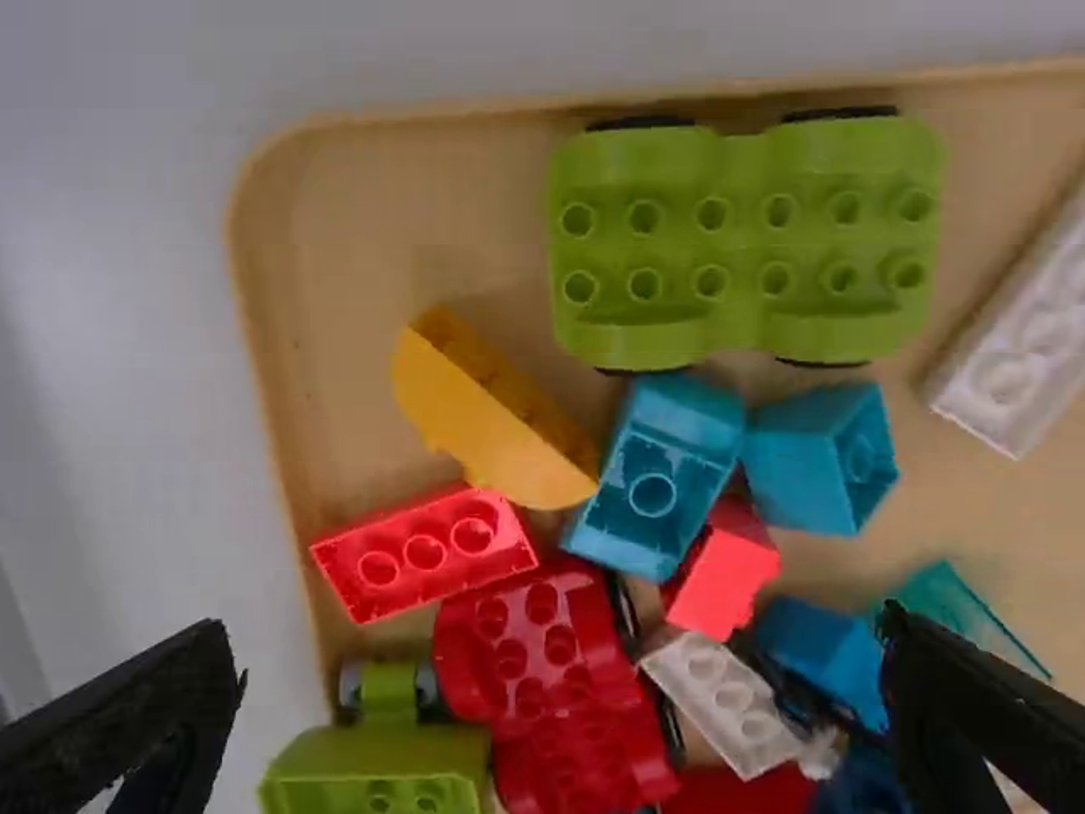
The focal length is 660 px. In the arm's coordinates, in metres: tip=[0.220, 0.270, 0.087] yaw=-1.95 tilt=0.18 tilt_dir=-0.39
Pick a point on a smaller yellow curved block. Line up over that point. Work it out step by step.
Smaller yellow curved block: at (477, 407)
Going straight down, the gripper lands at: (558, 462)
Offset right in the image ≈ -0.021 m
Offset up in the image ≈ 0.014 m
Image right, in the arm's axes = (cos(yaw), sin(yaw)) = (cos(-1.95), sin(-1.95)) = (-0.370, -0.929)
Image up, in the arm's axes = (-sin(yaw), cos(yaw)) = (0.929, -0.370)
Move = offset right × image right + offset up × image up = -0.021 × (-0.370, -0.929) + 0.014 × (0.929, -0.370) = (0.021, 0.014) m
Goal = tip + move = (0.220, 0.270) + (0.021, 0.014) = (0.241, 0.284) m
Distance to move = √(0.021² + 0.014²) = 0.025 m
Already lined up (within 0.02 m)? 0.025 ≥ 0.02, so no
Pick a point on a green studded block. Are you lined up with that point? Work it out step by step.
Green studded block: at (785, 241)
Going straight down, the gripper lands at: (558, 462)
Offset right in the image ≈ 0.055 m
Offset up in the image ≈ 0.055 m
Image right, in the arm's axes = (cos(yaw), sin(yaw)) = (cos(-1.95), sin(-1.95)) = (-0.370, -0.929)
Image up, in the arm's axes = (-sin(yaw), cos(yaw)) = (0.929, -0.370)
Move = offset right × image right + offset up × image up = 0.055 × (-0.370, -0.929) + 0.055 × (0.929, -0.370) = (0.031, -0.071) m
Goal = tip + move = (0.220, 0.270) + (0.031, -0.071) = (0.251, 0.199) m
Distance to move = √(0.031² + (-0.071)²) = 0.077 m
Lined up (within 0.02 m)? 0.077 ≥ 0.02, so no
